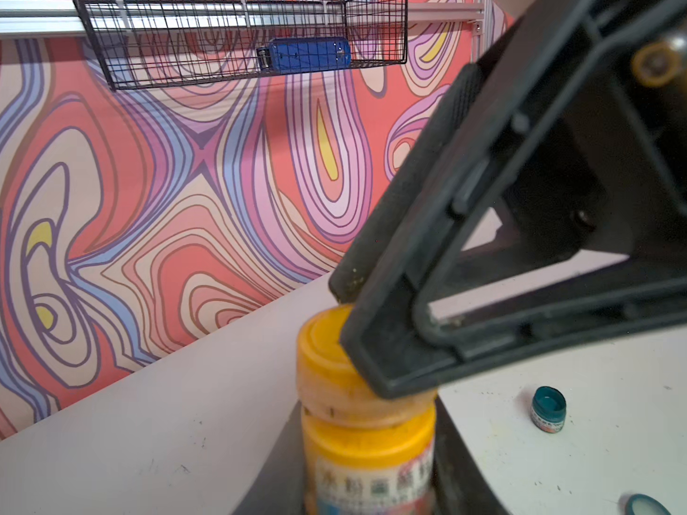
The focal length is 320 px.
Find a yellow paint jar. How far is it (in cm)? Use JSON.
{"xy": [367, 435], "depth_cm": 6.5}
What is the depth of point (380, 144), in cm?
71.0
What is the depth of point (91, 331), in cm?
46.4
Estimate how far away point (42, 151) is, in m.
0.390
